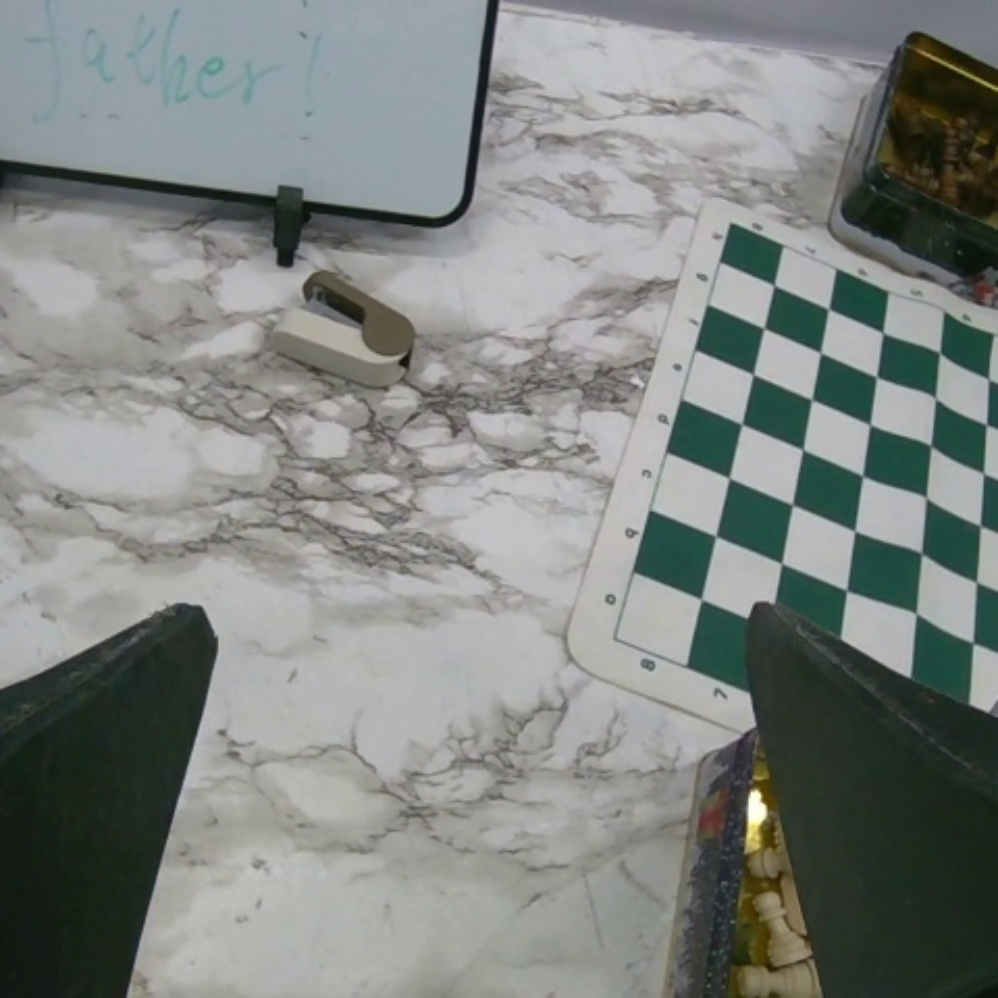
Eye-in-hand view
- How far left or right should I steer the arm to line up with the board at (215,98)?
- left by 138 millimeters
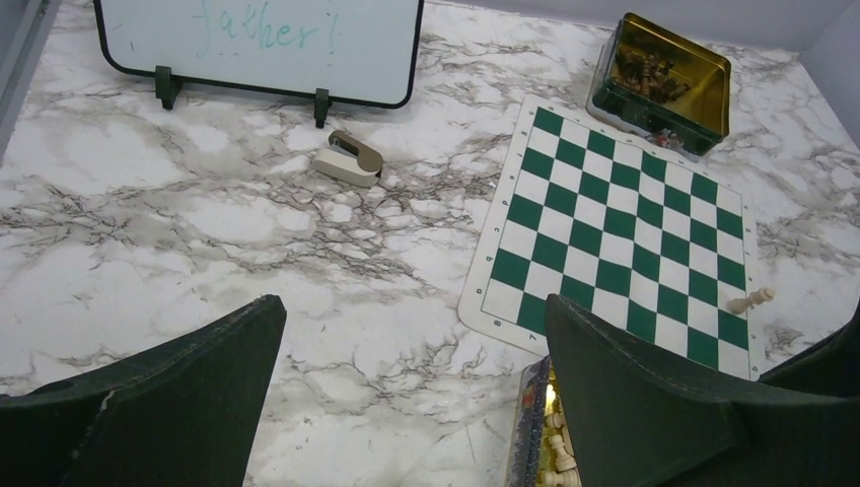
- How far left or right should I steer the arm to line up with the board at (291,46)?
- left by 132 millimeters
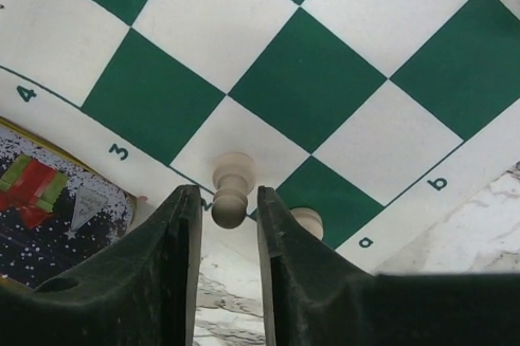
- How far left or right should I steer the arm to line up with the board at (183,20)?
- left by 13 millimeters
